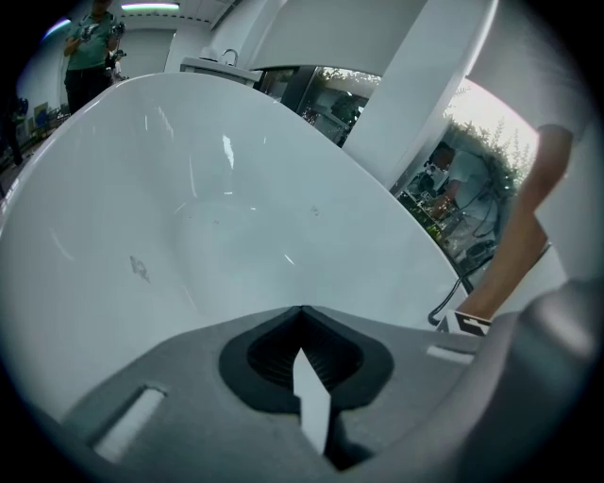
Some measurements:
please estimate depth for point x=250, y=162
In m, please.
0.603 m
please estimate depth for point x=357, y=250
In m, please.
0.436 m
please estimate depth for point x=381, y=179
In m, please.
0.416 m
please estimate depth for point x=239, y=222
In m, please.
0.609 m
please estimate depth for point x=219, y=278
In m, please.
0.442 m
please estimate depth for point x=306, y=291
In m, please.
0.521 m
